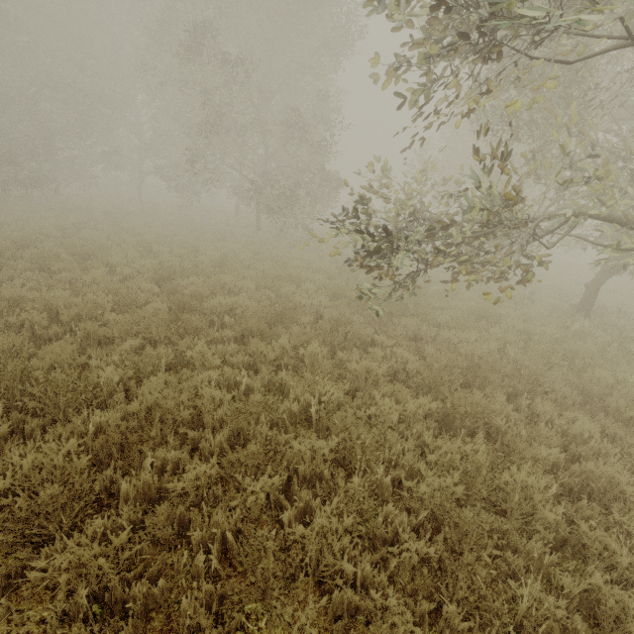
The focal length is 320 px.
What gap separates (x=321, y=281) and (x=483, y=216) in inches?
265

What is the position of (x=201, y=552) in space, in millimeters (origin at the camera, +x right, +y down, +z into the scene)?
(-939, 1913, 2578)

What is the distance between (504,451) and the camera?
3.94m

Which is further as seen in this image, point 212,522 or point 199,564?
point 212,522

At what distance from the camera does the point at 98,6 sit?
18.8 meters

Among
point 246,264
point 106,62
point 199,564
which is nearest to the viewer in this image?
point 199,564

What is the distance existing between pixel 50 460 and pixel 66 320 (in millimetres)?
3553

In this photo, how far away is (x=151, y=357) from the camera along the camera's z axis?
16.0ft

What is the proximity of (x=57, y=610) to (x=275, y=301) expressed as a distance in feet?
22.0

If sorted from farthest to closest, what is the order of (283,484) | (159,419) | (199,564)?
1. (159,419)
2. (283,484)
3. (199,564)

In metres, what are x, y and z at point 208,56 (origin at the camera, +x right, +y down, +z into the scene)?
(-4.38, -10.49, 12.79)

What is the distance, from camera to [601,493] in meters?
3.89

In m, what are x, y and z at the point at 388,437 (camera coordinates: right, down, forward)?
(0.90, 1.52, 3.99)

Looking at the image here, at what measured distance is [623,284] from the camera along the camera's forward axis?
56.9 feet

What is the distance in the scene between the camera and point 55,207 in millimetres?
18391

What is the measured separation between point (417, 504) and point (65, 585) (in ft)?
9.69

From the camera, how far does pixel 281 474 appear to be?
3.30 meters

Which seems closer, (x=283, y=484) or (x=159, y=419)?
(x=283, y=484)

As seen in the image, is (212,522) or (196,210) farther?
(196,210)

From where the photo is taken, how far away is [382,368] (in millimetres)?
5238

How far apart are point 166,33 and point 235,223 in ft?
32.0

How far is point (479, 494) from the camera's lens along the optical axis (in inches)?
131

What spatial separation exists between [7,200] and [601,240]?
3128 centimetres
